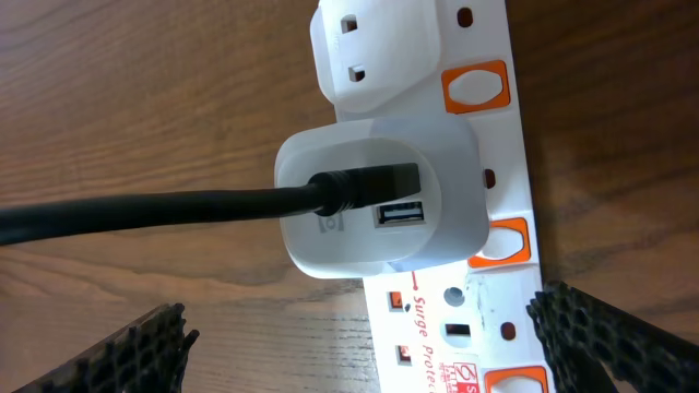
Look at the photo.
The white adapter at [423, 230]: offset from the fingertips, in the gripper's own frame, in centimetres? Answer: 2.1 right; 2.1 up; 1.4 forward
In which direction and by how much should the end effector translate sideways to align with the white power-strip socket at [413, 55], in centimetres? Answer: 2.3 right
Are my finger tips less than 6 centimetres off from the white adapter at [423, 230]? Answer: yes
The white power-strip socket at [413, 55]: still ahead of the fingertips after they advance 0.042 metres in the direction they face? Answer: yes
